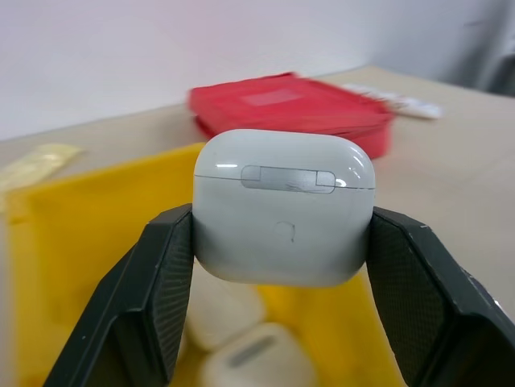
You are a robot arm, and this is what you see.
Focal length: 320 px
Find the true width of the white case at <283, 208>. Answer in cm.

about 5.0 cm

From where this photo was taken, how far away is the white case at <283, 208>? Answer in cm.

about 8.5 cm

